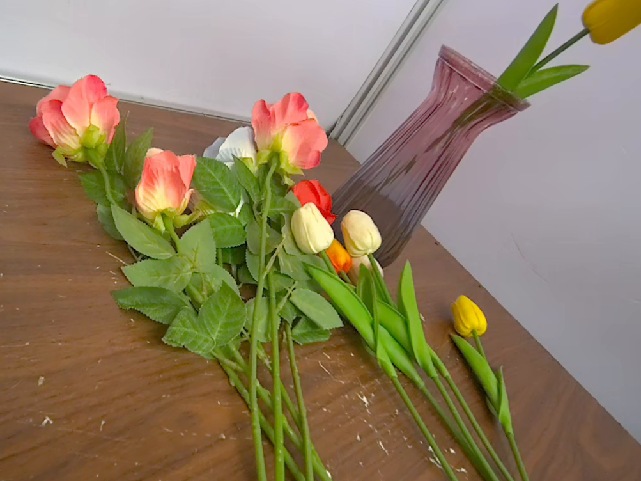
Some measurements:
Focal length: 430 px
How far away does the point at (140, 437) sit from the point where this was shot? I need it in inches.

about 9.0 in

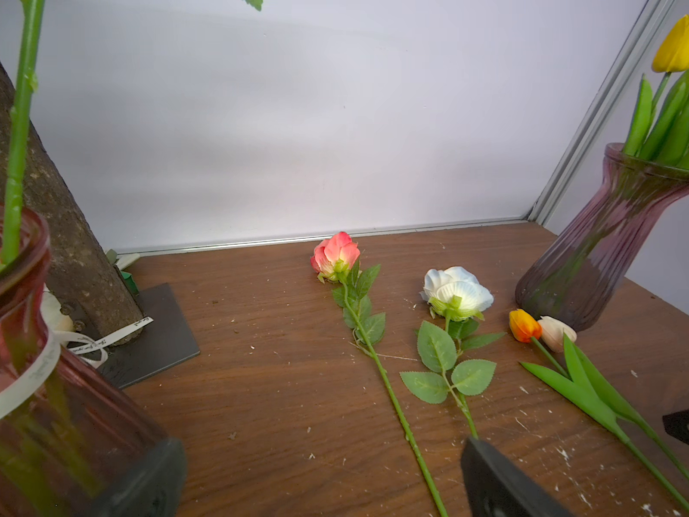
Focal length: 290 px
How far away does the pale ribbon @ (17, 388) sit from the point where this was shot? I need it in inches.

about 4.0 in

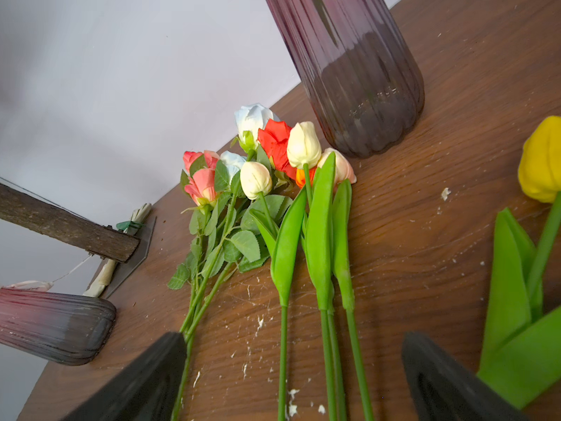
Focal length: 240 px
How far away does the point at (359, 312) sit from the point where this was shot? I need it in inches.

about 6.9 in

